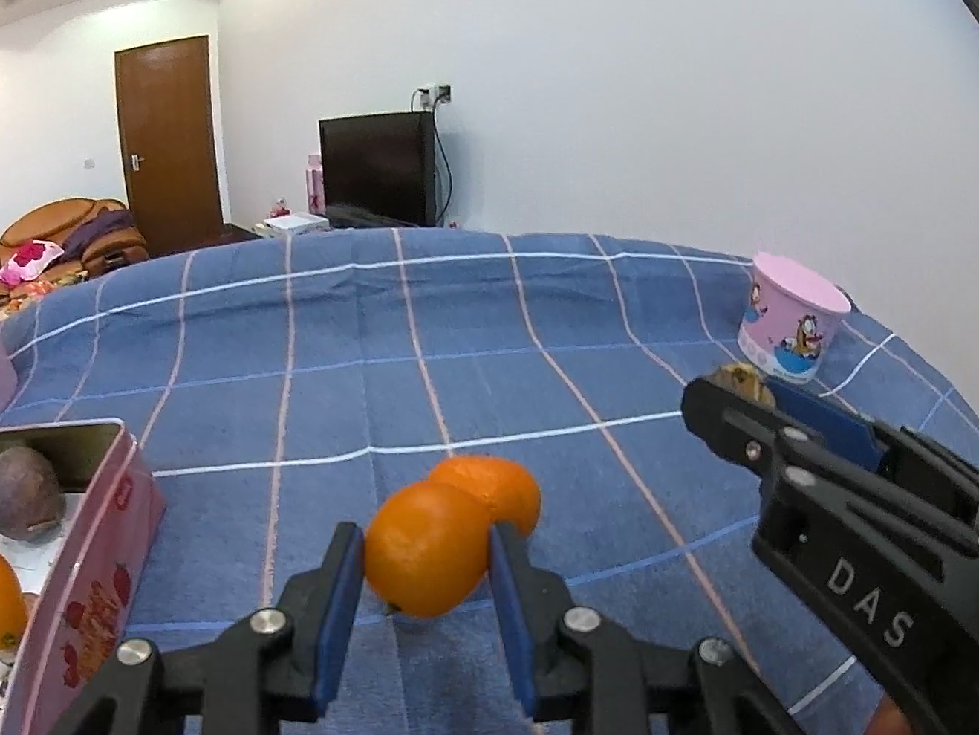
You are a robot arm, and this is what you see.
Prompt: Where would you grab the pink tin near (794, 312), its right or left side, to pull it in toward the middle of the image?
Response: left

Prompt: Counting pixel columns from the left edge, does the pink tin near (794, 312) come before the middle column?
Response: no

